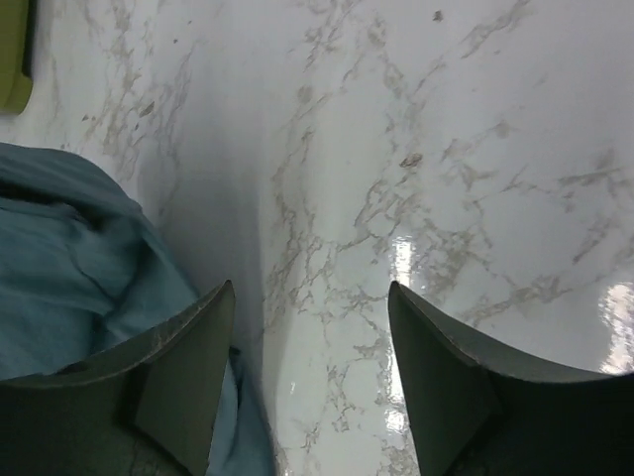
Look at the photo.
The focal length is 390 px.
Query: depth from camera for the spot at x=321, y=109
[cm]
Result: Approximately 26.3cm.
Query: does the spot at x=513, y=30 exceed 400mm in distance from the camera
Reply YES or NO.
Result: NO
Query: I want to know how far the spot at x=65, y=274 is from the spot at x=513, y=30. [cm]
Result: About 29.4cm, straight-line.
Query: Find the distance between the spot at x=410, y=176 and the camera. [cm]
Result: 22.7cm from the camera.
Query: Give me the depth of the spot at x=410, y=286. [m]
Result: The spot at x=410, y=286 sits about 0.225m away.
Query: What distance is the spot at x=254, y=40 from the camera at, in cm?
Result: It's roughly 30.1cm from the lens.
